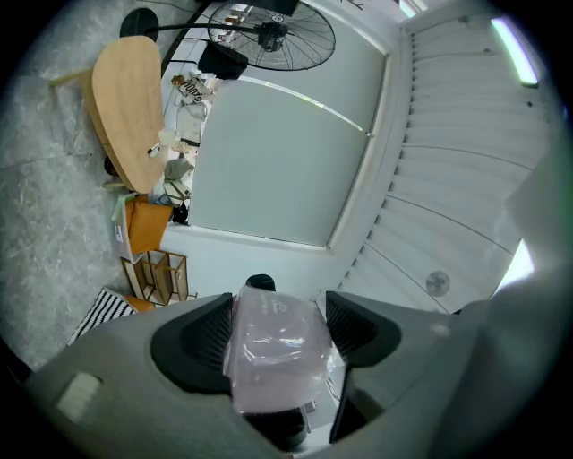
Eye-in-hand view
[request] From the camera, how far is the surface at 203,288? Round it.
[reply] 1.5 m
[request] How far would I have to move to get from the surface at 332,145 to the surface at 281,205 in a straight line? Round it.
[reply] 1.0 m
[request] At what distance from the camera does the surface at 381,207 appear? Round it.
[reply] 1.7 m
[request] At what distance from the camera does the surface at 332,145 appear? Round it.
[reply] 1.5 m
